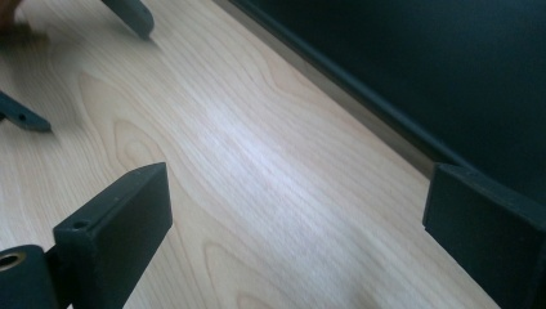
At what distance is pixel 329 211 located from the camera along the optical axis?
143 mm

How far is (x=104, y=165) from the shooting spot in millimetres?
165

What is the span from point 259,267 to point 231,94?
0.350 feet

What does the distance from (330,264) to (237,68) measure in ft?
0.452

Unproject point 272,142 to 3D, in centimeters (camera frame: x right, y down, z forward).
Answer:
(0.0, -0.7, 16.2)

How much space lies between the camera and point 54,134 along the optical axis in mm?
178

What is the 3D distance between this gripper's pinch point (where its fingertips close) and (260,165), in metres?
0.045

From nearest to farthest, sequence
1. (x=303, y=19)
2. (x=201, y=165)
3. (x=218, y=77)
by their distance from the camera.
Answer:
(x=201, y=165) < (x=218, y=77) < (x=303, y=19)

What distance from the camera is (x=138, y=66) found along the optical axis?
0.668ft

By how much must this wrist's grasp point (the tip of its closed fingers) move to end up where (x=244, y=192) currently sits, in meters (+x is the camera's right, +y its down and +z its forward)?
(-0.024, 0.014, 0.036)

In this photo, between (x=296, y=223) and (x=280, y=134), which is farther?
(x=280, y=134)

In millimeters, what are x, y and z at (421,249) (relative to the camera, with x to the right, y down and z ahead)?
(72, 46, 134)

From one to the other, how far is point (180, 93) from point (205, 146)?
1.86 inches

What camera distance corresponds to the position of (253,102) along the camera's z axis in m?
0.178

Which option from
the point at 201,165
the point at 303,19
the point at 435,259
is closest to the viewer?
the point at 435,259

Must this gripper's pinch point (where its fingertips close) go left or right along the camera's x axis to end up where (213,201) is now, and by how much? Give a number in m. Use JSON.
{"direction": "left", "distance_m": 0.040}

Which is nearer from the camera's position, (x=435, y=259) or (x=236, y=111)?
(x=435, y=259)

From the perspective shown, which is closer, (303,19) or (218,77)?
(218,77)

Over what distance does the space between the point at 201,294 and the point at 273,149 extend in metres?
0.081

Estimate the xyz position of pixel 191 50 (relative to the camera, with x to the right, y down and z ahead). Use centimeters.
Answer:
(-6.0, -7.6, 20.5)

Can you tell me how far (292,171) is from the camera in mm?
152

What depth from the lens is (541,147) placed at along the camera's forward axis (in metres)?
0.156

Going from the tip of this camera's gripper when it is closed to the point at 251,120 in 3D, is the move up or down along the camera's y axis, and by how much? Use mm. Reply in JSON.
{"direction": "up", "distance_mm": 27}

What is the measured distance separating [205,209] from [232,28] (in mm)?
146

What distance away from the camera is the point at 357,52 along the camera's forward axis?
199 millimetres

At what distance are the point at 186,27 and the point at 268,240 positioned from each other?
177 mm

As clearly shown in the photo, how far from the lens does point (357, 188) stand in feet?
0.487
